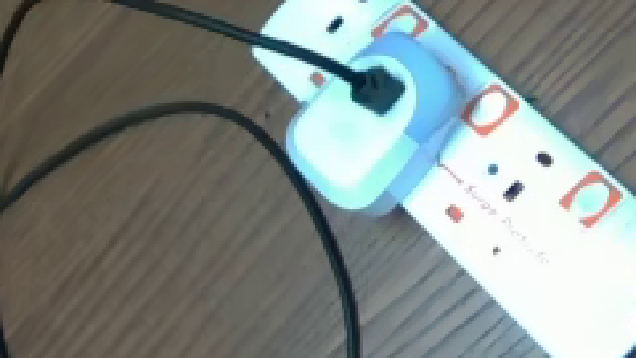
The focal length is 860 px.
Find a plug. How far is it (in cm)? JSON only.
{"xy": [367, 131], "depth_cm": 32.7}
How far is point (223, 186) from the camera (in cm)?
41.1
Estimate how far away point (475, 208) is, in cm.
33.9
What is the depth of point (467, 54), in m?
0.360
